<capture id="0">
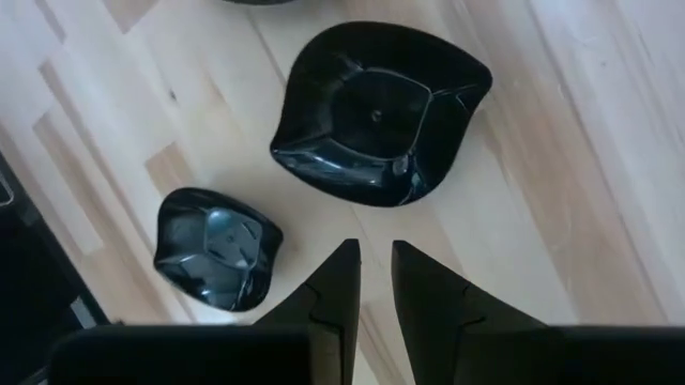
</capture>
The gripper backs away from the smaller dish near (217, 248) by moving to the right.
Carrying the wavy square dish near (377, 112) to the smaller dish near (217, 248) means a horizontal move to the left in the frame.
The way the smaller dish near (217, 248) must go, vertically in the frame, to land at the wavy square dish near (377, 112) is up.
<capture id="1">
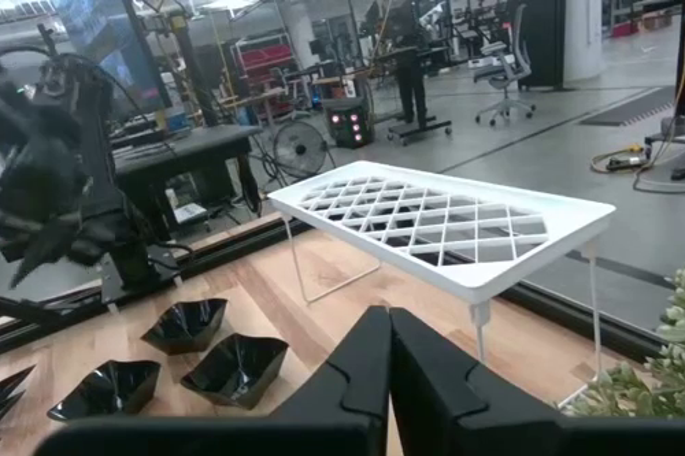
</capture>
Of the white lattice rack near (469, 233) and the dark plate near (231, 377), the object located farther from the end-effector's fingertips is the dark plate.
